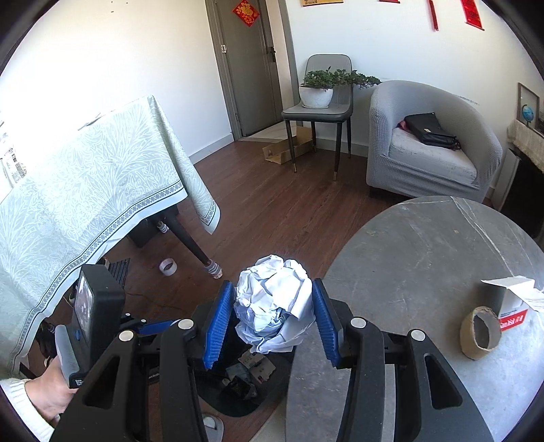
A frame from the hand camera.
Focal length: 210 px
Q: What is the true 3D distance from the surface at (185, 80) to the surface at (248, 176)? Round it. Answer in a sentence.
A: Between the surface at (185, 80) and the surface at (248, 176), the distance is 116 cm.
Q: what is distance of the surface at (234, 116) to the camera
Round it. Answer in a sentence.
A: The surface at (234, 116) sits 202 cm from the camera.
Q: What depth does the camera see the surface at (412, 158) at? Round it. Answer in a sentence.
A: The z-distance from the camera to the surface at (412, 158) is 75 cm.
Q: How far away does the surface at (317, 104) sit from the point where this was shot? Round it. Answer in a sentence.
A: Along the camera's viewing axis, the surface at (317, 104) is 112 cm out.
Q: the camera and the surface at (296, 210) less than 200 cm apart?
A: Yes.
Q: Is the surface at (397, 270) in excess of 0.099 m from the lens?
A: Yes.
